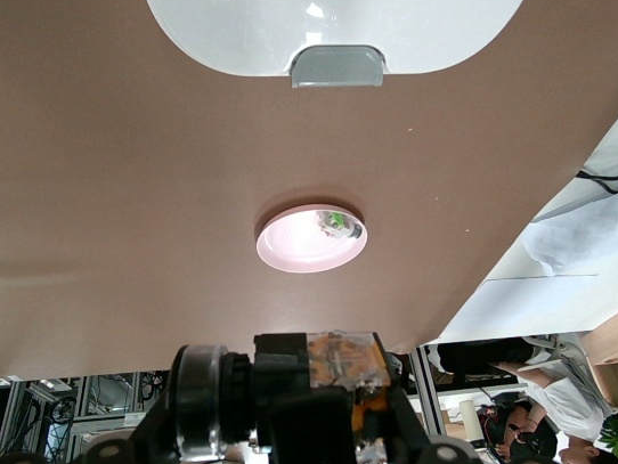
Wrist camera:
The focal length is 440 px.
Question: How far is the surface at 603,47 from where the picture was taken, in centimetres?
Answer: about 49.9 centimetres

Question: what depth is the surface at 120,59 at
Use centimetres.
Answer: about 44.5 centimetres

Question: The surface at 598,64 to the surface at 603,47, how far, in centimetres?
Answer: about 2.3 centimetres

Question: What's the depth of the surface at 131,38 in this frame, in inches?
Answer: about 16.9 inches

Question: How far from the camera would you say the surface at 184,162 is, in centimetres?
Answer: about 56.8 centimetres

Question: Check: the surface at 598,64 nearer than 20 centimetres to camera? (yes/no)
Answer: no

